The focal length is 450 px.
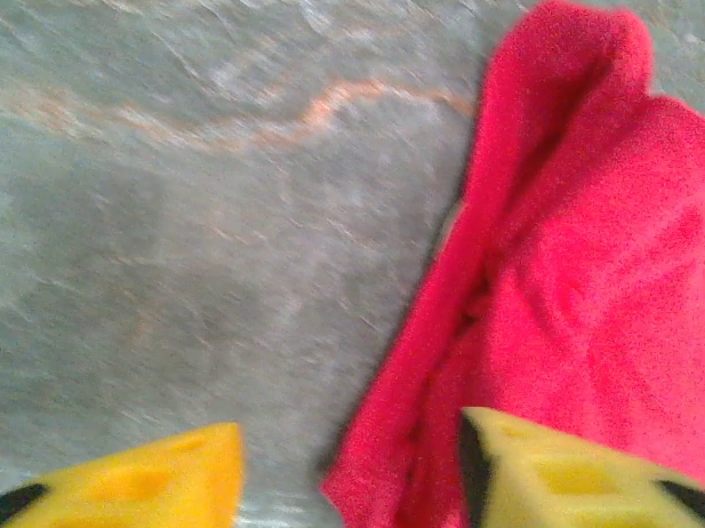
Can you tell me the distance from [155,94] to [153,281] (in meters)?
0.051

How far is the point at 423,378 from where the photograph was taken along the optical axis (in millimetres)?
165

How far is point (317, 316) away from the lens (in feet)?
0.490

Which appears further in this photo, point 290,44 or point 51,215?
point 290,44

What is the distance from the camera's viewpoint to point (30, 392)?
0.112 meters

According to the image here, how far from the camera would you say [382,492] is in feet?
0.510

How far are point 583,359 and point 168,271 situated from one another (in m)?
0.133

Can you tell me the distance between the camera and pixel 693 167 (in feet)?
0.461

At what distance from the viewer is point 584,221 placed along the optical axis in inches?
5.80

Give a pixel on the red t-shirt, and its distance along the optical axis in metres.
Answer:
(589,277), 0.147 metres

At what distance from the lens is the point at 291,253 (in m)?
0.143

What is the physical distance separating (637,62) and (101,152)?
6.47 inches

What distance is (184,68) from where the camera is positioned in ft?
0.400

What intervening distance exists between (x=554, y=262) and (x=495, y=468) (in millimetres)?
94

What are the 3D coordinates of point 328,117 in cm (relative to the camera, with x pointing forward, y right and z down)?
(14.4, -0.8, -4.7)

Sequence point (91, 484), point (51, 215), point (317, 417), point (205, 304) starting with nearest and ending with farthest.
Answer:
point (91, 484)
point (51, 215)
point (205, 304)
point (317, 417)

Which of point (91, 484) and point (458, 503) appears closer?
point (91, 484)

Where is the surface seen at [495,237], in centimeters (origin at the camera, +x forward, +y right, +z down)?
(16.6, 5.2, -1.0)
